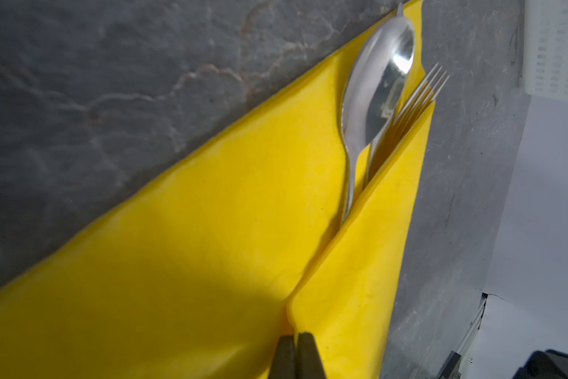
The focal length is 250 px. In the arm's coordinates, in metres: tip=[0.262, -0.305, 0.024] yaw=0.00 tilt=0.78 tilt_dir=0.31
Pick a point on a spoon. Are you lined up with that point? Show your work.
Spoon: at (378, 86)
Going straight down, the gripper lands at: (271, 337)
Error right in the picture ≈ 0.038 m
Error up in the picture ≈ 0.089 m
Picture right, in the arm's axes = (cos(yaw), sin(yaw)) = (cos(0.00), sin(0.00)) = (1.000, 0.000)
Picture up, in the arm's axes = (-sin(yaw), cos(yaw)) = (0.000, 1.000)
Move = error right · picture right + error up · picture up = 0.038 · (1.000, 0.000) + 0.089 · (0.000, 1.000) = (0.038, 0.089) m
Goal = tip + move = (0.262, -0.305) + (0.038, 0.089) = (0.300, -0.216) m
Distance to move = √(0.038² + 0.089²) = 0.097 m
Lined up (within 0.02 m)? 0.097 ≥ 0.02, so no
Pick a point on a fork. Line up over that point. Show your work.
Fork: at (423, 87)
Going straight down, the gripper lands at: (271, 337)
Error right in the picture ≈ 0.103 m
Error up in the picture ≈ 0.097 m
Picture right, in the arm's axes = (cos(yaw), sin(yaw)) = (cos(0.00), sin(0.00)) = (1.000, 0.000)
Picture up, in the arm's axes = (-sin(yaw), cos(yaw)) = (0.000, 1.000)
Move = error right · picture right + error up · picture up = 0.103 · (1.000, 0.000) + 0.097 · (0.000, 1.000) = (0.103, 0.097) m
Goal = tip + move = (0.262, -0.305) + (0.103, 0.097) = (0.365, -0.208) m
Distance to move = √(0.103² + 0.097²) = 0.141 m
Lined up already (within 0.02 m)? 0.141 ≥ 0.02, so no
